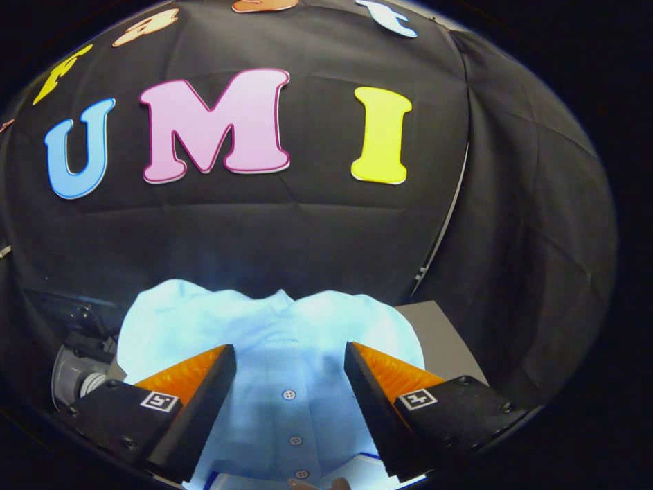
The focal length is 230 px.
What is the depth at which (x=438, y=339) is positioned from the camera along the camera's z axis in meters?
0.211

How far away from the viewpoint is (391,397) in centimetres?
7.8

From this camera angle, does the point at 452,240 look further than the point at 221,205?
Yes

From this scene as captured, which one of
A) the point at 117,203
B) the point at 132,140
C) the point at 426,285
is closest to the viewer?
the point at 132,140

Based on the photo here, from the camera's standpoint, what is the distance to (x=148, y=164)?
1.206 feet

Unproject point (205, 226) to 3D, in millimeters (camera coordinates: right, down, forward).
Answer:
(-284, -52, 481)

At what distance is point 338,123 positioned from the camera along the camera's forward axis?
44.3cm

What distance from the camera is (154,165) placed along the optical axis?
375 mm

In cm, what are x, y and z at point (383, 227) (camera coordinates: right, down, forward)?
(15.5, -5.4, 60.3)

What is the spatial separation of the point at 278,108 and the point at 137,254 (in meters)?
0.549

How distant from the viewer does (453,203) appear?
0.618 m

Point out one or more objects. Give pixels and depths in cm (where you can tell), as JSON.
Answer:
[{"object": "booth wall", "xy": [259, 231], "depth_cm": 52.5}, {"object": "shirt", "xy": [287, 341]}]

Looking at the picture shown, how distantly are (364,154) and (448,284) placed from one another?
529 mm

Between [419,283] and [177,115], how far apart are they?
926mm

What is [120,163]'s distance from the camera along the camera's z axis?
0.335 meters

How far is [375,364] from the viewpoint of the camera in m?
0.114

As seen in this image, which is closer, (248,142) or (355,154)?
(248,142)

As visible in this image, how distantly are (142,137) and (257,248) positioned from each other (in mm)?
436
